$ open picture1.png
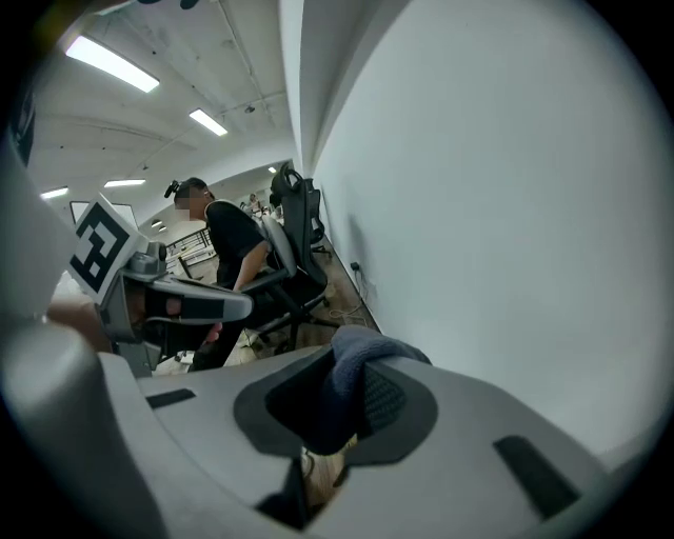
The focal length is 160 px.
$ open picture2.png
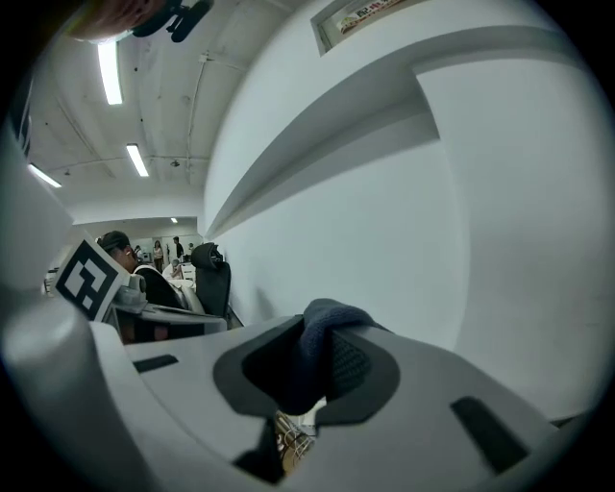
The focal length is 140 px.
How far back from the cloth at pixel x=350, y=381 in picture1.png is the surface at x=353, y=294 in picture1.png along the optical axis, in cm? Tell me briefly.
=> 145.6cm behind.
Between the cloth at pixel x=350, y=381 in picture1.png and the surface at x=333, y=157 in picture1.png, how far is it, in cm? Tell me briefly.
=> 130.5cm or so.
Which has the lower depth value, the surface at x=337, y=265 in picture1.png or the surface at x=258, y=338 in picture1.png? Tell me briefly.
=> The surface at x=258, y=338 in picture1.png.
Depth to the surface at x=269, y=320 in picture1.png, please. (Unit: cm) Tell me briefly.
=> Somewhere near 80.4cm.
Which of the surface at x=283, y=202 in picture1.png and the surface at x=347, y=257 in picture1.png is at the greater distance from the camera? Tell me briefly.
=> Looks like the surface at x=347, y=257 in picture1.png.
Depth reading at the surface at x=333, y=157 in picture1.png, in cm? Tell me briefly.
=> About 103.6cm from the camera.
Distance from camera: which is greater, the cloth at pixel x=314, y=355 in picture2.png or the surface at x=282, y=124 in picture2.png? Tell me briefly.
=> The surface at x=282, y=124 in picture2.png, I'd say.
